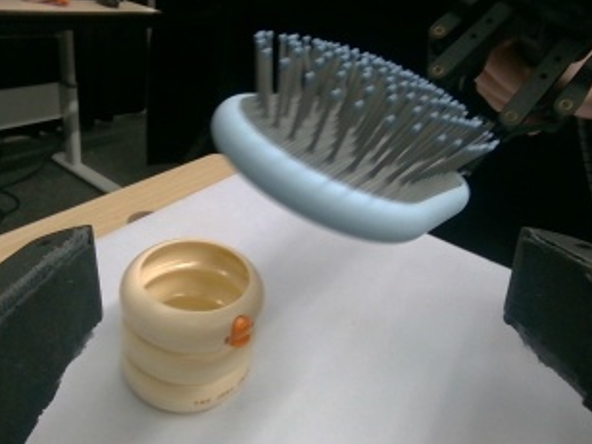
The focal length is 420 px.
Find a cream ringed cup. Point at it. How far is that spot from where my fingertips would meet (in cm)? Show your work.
Where the fingertips would meet: at (303, 237), depth ≈ 11.2 cm
Cream ringed cup: at (189, 333), depth ≈ 26.1 cm
Forward = object depth - fingertip depth = 26.1 - 11.2 = 14.9 cm
Right of the fingertips ≈ -5.7 cm
Down from the fingertips ≈ 6.9 cm
Distance = sqrt(forward^2 + right^2 + down^2) = sqrt(14.9^2 + (-5.7)^2 + 6.9^2) = 17.4 cm
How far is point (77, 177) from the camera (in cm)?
181.0
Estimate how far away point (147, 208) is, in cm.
56.2
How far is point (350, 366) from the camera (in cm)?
37.3
